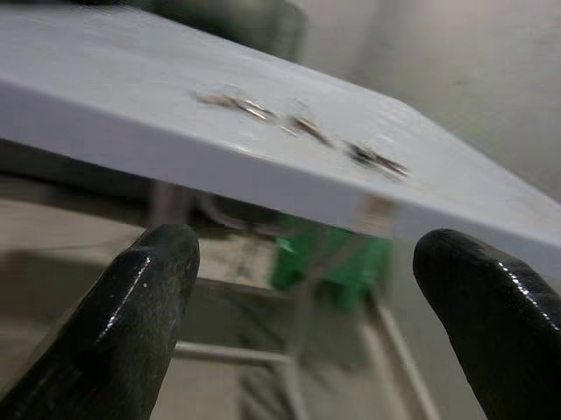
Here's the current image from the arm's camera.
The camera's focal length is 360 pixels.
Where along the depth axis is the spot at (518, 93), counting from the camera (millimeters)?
About 942 mm.
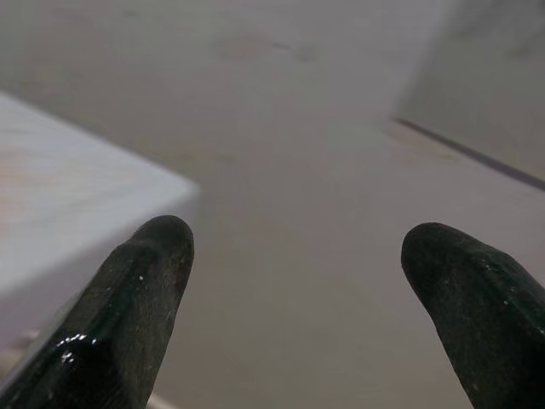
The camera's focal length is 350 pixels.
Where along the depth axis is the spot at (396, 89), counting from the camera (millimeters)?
About 451 mm.
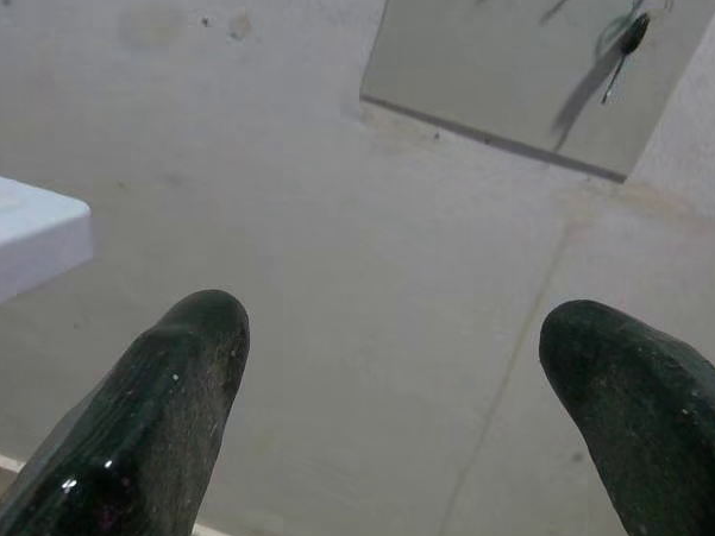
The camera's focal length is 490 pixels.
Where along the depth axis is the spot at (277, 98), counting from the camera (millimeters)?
About 536 mm.
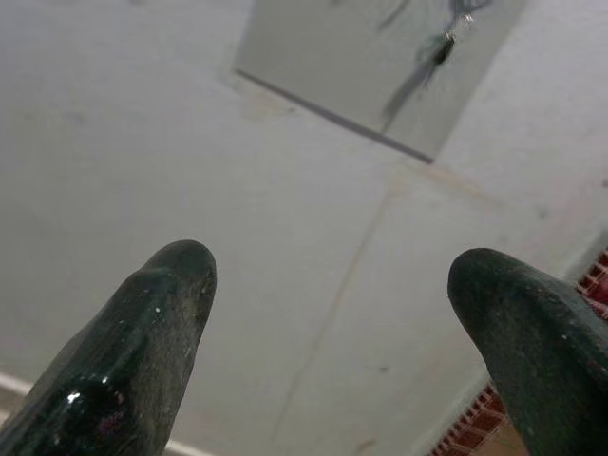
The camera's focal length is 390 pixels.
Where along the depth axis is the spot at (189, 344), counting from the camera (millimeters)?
About 84 mm.
